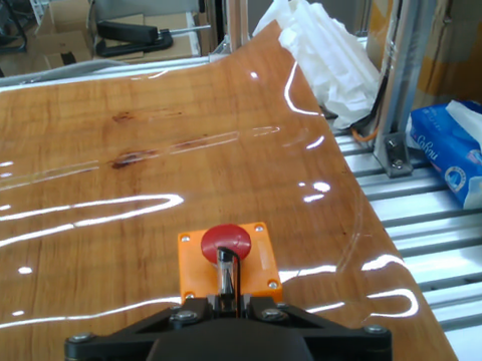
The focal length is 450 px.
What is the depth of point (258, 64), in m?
0.697
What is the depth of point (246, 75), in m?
0.699
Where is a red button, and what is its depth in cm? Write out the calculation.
Location: (228, 236)
Opposite edges: (201, 246), (250, 240)
Apparent span = sqrt((250 - 201)^2 + (246 - 240)^2) = 49 px
Real span ≈ 3.9 cm
Depth = focal length * real span / apparent span = 450 * 3.9 / 49 = 35.8 cm
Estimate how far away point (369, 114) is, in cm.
58.1
